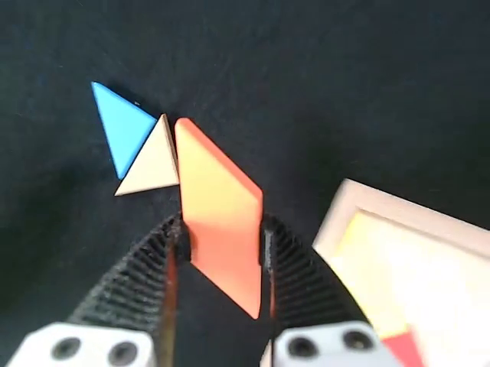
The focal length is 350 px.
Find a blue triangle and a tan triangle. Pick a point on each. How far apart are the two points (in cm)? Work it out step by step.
Blue triangle: at (128, 125), depth ≈ 18.1 cm
Tan triangle: at (154, 168), depth ≈ 18.3 cm
Difference in the image plane ≈ 2.6 cm
Depth difference = 18.3 - 18.1 = 0.2 cm
Total distance = √(difference in the image plane² + depth difference²) = √(2.6² + 0.2²) = 2.6 cm
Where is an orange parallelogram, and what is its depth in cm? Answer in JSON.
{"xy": [222, 200], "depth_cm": 12.6}
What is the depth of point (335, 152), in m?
0.181
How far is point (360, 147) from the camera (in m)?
0.178
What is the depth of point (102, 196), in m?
0.197
